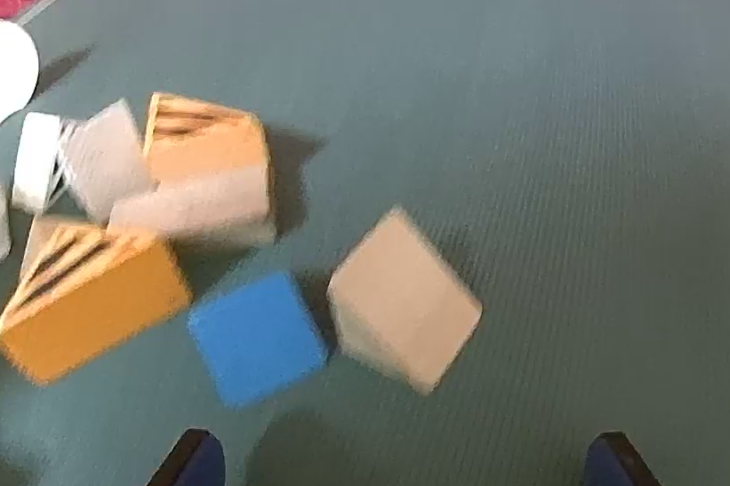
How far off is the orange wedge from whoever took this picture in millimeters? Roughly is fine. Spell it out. One hundred thirty-eight millimetres
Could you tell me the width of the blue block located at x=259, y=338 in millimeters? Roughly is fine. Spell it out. Thirty-two millimetres
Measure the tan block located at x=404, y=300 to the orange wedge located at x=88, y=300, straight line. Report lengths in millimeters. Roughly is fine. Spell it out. Ninety millimetres
